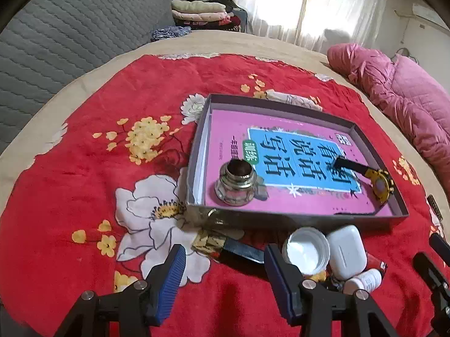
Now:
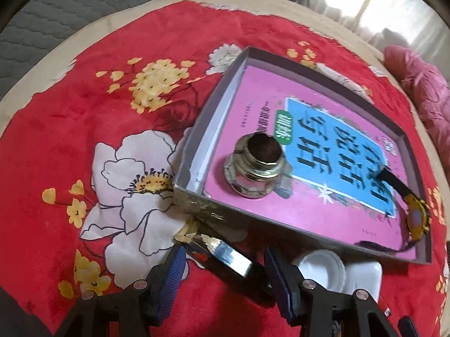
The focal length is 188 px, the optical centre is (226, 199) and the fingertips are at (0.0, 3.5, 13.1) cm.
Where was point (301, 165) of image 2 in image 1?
[270, 175]
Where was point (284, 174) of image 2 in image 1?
[259, 184]
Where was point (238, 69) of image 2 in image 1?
[206, 115]
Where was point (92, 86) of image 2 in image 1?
[92, 146]
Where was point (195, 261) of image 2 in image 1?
[212, 259]
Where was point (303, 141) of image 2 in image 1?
[267, 158]
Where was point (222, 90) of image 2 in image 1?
[200, 135]
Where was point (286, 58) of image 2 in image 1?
[241, 95]
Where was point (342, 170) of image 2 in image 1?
[303, 170]
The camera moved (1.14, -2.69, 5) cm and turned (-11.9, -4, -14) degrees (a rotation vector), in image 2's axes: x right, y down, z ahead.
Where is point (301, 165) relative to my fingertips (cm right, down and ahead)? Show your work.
In image 1: (270, 175)
Lens distortion: too large to triangulate
Depth by eye: about 15.9 cm
Right of the camera: about 6.9 cm
Down from the camera: about -3.1 cm
From the fingertips = (right, down, depth) - fingertips = (6.9, -3.1, 15.9) - (0.0, 3.5, 13.1) = (6.9, -6.6, 2.8) cm
Between the fingers? no
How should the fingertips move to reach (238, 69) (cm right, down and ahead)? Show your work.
In image 1: (206, 115)
Lens distortion: too large to triangulate
Depth by eye: about 18.0 cm
Right of the camera: about 1.4 cm
Down from the camera: about -15.2 cm
From the fingertips = (right, down, depth) - fingertips = (1.4, -15.2, 18.0) - (0.0, 3.5, 13.1) = (1.4, -18.7, 4.9) cm
Between the fingers? no
